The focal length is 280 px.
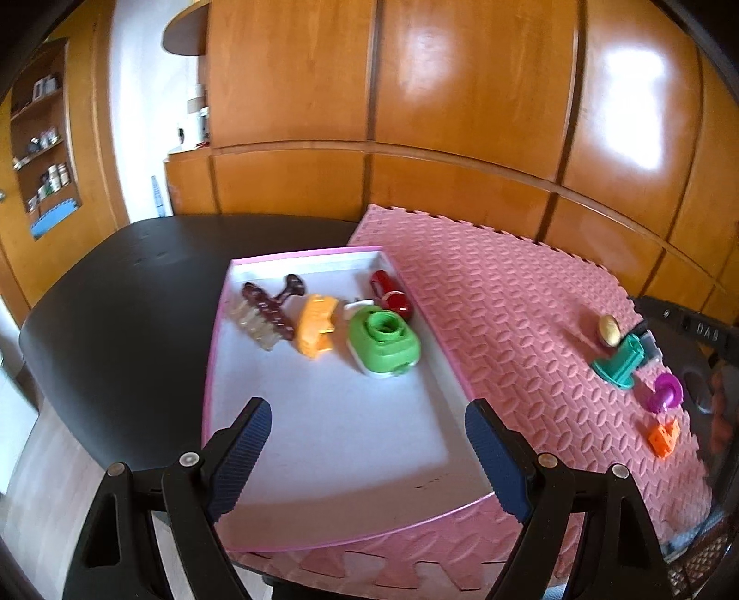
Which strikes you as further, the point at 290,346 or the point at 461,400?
the point at 290,346

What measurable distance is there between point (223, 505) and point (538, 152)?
2.034 ft

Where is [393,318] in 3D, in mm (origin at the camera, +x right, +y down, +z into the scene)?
(21, -3, 238)

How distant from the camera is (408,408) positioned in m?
0.219

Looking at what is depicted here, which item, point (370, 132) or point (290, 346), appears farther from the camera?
point (370, 132)

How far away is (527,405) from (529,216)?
17.11 inches

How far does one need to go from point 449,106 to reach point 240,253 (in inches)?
17.97

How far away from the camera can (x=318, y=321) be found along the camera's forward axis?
245mm

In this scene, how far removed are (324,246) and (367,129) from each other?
0.815 feet

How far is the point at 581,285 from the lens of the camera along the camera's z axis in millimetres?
411

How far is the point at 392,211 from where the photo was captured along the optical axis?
0.522 meters

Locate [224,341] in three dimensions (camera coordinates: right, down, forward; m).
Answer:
(-0.133, 0.017, 0.239)

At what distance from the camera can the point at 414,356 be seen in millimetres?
227

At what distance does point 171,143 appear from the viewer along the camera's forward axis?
571 millimetres

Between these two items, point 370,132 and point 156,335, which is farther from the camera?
point 370,132

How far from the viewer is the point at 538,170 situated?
0.419 meters

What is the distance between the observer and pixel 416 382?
237 millimetres

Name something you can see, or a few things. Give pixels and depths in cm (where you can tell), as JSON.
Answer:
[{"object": "small orange block", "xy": [663, 436]}, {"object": "white tray", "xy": [333, 439], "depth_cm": 19.5}, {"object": "dark counter", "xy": [116, 300]}, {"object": "red cylinder", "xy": [390, 296], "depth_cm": 28.5}, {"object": "pink foam mat", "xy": [508, 300], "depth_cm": 34.7}]
